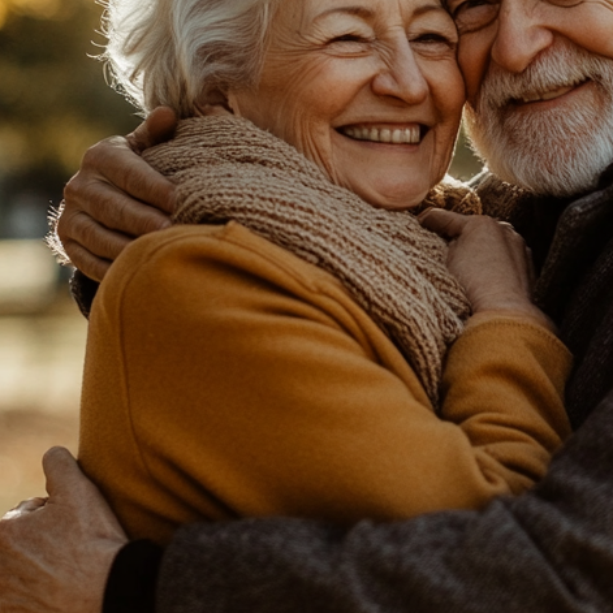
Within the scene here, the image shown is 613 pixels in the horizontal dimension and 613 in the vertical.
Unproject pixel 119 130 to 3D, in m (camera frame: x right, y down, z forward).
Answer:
(-3.15, -2.97, 24.81)

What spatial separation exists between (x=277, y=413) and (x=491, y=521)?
0.35 m

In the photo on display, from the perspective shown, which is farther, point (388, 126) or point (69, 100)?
point (69, 100)

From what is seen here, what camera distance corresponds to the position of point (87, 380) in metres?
2.34

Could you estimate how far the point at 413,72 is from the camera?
2569 millimetres

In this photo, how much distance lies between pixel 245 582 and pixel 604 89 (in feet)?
3.80

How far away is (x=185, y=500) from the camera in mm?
2214

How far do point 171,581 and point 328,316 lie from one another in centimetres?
44

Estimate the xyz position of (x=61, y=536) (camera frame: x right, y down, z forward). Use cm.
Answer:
(-37, 35, 227)

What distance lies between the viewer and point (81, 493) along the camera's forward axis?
232 cm

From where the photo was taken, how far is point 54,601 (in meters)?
2.23

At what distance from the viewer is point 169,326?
2155 millimetres

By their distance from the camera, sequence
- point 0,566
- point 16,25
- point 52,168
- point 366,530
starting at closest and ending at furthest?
1. point 366,530
2. point 0,566
3. point 16,25
4. point 52,168

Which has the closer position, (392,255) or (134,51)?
(392,255)

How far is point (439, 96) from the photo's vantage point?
2.64 metres

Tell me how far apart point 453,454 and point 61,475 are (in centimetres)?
67

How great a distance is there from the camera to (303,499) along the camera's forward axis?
6.90 ft

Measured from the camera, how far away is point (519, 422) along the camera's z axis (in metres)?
2.15

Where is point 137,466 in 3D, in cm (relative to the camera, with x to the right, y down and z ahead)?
(-25, 24, 225)

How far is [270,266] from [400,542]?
460 millimetres

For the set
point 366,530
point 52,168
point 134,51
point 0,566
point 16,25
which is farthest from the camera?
point 52,168

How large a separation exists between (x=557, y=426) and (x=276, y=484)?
45cm

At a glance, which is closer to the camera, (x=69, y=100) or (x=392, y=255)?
(x=392, y=255)
